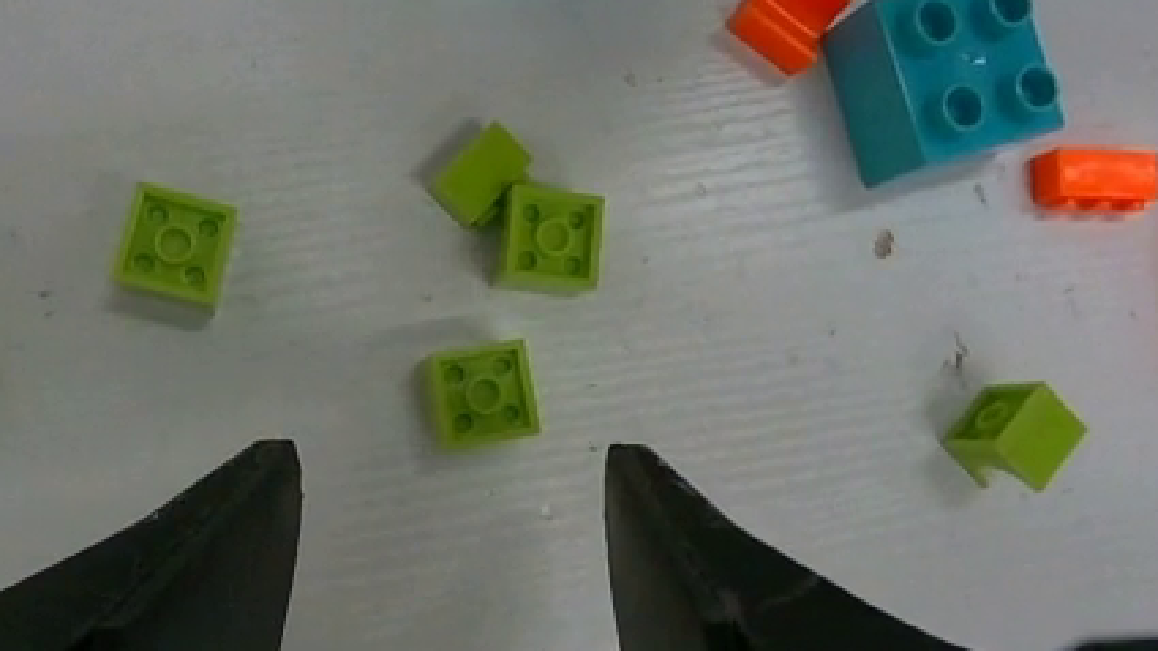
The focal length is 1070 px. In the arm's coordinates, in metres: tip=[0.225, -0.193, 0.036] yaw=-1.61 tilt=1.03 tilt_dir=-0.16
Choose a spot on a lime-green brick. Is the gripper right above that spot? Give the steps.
Lime-green brick: pixel (480, 393)
Where the gripper would land: (433, 471)
Gap right in the image ≈ 0.007 m
Gap up in the image ≈ 0.012 m
Image right, in the arm's axes = (cos(yaw), sin(yaw)) = (cos(-1.61), sin(-1.61)) = (-0.039, -0.999)
Image up, in the arm's axes = (-sin(yaw), cos(yaw)) = (0.999, -0.039)
Move = gap right × image right + gap up × image up = 0.007 × (-0.039, -0.999) + 0.012 × (0.999, -0.039) = (0.012, -0.007) m
Target = tip + move = (0.225, -0.193) + (0.012, -0.007) = (0.237, -0.200) m
Distance to move = √(0.012² + (-0.007)²) = 0.014 m
Lined up (within 0.02 m)? 0.014 < 0.02, so yes
